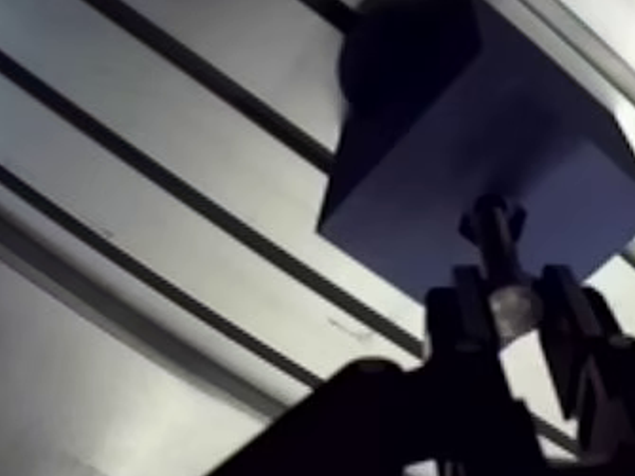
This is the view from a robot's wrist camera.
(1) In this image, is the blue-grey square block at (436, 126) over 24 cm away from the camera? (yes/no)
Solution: no
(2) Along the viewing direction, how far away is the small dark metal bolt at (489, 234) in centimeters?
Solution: 18.6 cm
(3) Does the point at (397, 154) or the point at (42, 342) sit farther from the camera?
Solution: the point at (42, 342)
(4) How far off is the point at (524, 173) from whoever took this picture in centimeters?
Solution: 19.7 cm
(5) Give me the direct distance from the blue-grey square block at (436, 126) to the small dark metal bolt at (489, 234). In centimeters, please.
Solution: 3.2 cm
